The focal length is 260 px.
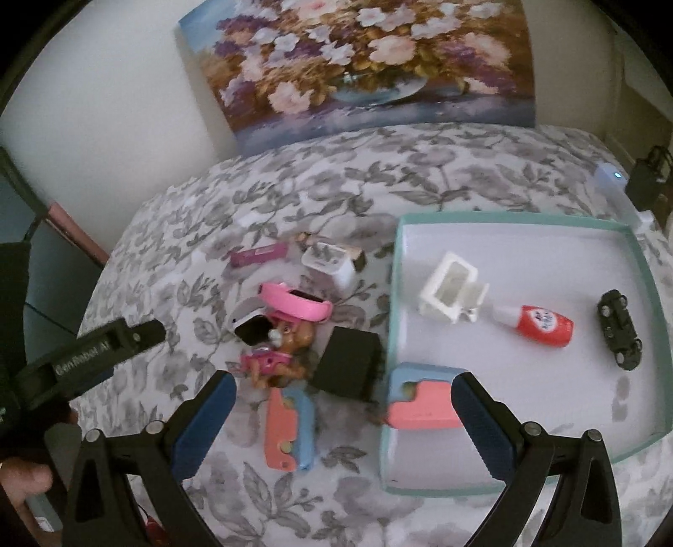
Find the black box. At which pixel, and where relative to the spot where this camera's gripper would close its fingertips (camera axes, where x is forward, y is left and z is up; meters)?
(348,363), offset (0.057, -0.005, -0.013)

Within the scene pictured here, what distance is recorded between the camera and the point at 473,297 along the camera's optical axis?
0.177 meters

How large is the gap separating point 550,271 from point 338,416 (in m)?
0.237

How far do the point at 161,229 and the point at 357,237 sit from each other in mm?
476

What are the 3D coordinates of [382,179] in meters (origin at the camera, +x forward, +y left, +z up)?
(0.309, -0.054, 0.152)

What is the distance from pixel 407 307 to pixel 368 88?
1.241 feet

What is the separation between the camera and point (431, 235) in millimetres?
242

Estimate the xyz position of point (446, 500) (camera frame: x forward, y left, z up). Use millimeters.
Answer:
(136, -79, -152)

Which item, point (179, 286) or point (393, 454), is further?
point (179, 286)

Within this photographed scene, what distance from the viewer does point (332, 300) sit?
9.78 inches

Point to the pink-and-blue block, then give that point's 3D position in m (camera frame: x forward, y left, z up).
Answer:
(424, 398), at (0.146, -0.052, -0.063)

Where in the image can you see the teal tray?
[645, 303]

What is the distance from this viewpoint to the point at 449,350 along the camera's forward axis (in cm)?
19.1

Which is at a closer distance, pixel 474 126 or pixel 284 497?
pixel 284 497

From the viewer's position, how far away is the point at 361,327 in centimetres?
22.7

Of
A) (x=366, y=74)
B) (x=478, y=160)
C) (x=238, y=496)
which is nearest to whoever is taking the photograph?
(x=238, y=496)

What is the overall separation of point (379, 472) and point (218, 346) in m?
0.210

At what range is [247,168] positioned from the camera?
45.3 cm

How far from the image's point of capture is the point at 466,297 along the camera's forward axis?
0.183m

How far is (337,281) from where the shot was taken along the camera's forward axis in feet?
0.731
